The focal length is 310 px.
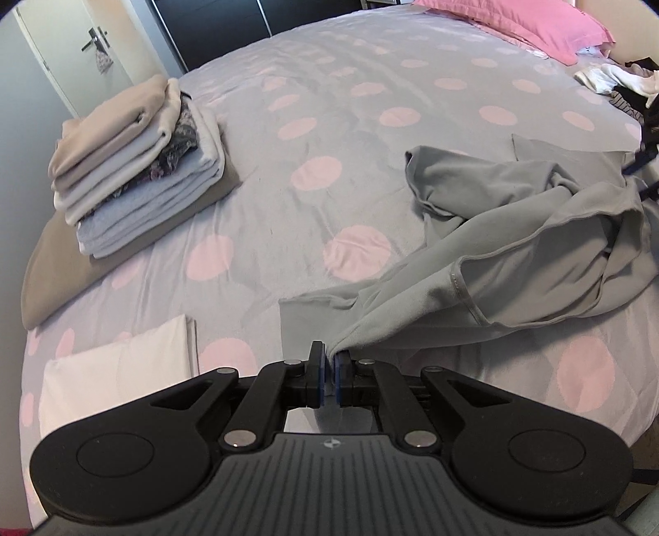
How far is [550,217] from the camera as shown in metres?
0.18

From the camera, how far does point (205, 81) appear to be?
876 millimetres

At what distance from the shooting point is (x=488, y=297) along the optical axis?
17.8cm

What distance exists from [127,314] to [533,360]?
46.7 centimetres

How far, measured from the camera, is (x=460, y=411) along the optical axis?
0.218 ft

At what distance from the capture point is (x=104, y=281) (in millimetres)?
397

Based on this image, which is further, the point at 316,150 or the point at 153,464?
the point at 316,150

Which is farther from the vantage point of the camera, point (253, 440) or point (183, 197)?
point (183, 197)

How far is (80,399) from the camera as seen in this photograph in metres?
0.27

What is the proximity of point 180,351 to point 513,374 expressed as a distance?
31.1cm

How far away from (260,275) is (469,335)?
0.23 m

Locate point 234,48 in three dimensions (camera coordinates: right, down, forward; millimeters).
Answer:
(-726, -1693, 1730)

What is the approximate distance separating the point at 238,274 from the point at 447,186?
0.24 m

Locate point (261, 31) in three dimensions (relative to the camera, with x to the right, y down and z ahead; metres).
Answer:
(-0.521, -1.803, 1.687)

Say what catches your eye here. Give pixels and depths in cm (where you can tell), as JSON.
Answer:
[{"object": "pink pillow", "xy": [531, 24]}, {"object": "spotted bed cover", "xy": [329, 132], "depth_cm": 45.6}, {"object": "grey garment", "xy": [523, 247], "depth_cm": 18.3}, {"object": "door", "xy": [82, 45]}, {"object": "white folded cloth", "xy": [120, 379], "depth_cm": 27.6}]

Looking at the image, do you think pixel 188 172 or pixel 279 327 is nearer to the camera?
pixel 279 327

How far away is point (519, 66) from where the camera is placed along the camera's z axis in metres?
0.52

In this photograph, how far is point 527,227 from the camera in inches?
7.61
